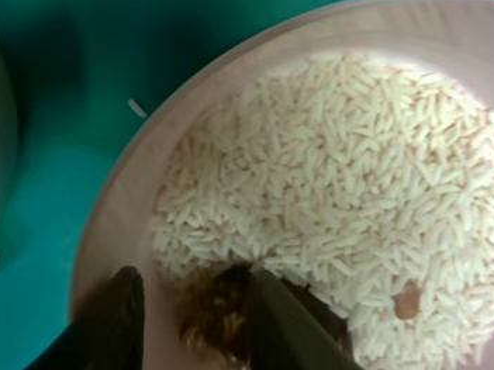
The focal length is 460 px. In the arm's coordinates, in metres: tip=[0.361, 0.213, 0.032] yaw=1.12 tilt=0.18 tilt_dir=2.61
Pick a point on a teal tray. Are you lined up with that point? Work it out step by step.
Teal tray: pixel (117, 0)
Spot straight below the gripper: (191, 222)
Error right in the picture: about -0.018 m
Error up in the picture: about 0.059 m
Picture right, in the arm's axes = (cos(yaw), sin(yaw)) = (cos(1.12), sin(1.12)) = (0.436, 0.900)
Picture up, in the arm's axes = (-sin(yaw), cos(yaw)) = (-0.900, 0.436)
Move = error right * picture right + error up * picture up = -0.018 * (0.436, 0.900) + 0.059 * (-0.900, 0.436) = (-0.061, 0.010) m
Target = tip + move = (0.361, 0.213) + (-0.061, 0.010) = (0.300, 0.223) m
Distance to move = sqrt((-0.061)^2 + 0.010^2) = 0.062 m
Lined up (within 0.02 m)? 0.062 >= 0.02, so no
